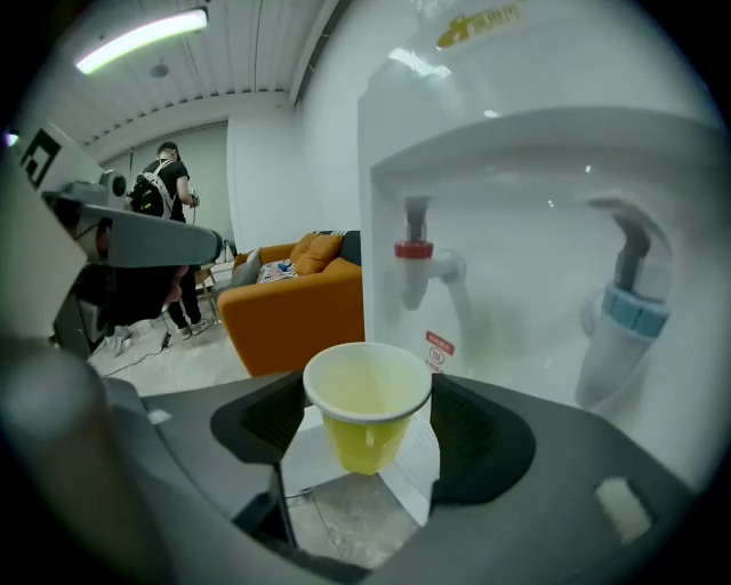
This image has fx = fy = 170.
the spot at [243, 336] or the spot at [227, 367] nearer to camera The spot at [243, 336] is closest.
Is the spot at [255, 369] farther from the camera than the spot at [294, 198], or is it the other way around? The spot at [294, 198] is farther.
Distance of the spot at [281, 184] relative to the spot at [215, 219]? I'd say 1.10 m.
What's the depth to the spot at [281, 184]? Around 2.01 m.
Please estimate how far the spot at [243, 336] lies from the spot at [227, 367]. approx 0.69 m
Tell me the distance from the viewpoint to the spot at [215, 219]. About 1.89 m.
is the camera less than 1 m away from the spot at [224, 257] Nope
